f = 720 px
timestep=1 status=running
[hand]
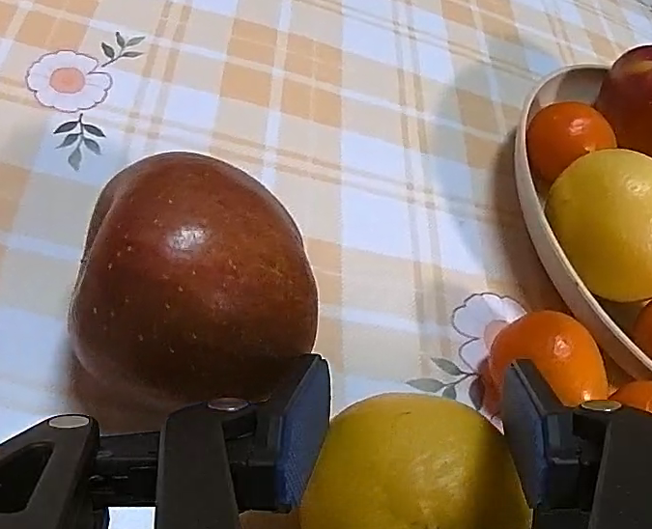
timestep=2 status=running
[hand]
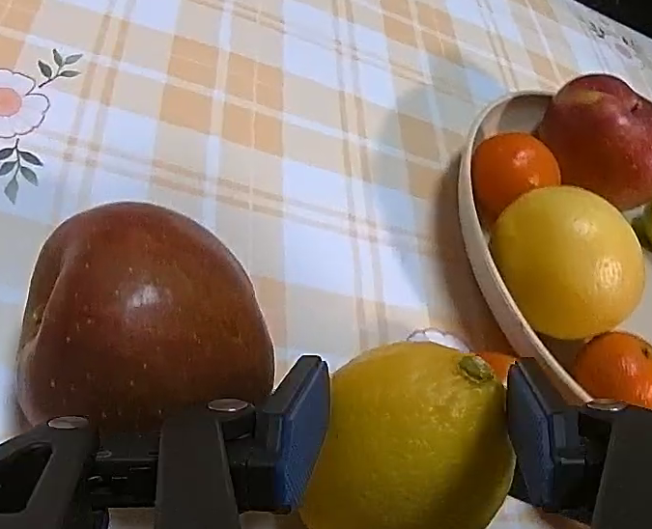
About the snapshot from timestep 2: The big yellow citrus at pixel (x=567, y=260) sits twenty-four centimetres from the camera.
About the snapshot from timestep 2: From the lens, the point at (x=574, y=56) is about forty-four centimetres away.
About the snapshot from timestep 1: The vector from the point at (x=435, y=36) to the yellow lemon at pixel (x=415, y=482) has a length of twenty-five centimetres.
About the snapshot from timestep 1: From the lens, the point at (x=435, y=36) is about thirty-three centimetres away.
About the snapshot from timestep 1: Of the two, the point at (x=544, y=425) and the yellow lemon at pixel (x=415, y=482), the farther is the yellow lemon at pixel (x=415, y=482).
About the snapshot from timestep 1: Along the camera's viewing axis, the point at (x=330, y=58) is twenty-nine centimetres out.
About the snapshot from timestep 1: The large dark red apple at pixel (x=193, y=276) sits fifteen centimetres from the camera.
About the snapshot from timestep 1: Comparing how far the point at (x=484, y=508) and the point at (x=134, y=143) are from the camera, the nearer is the point at (x=484, y=508).
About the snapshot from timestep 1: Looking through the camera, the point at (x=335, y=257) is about twenty-four centimetres away.
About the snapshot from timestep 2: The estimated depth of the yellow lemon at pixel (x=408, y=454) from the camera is fourteen centimetres.
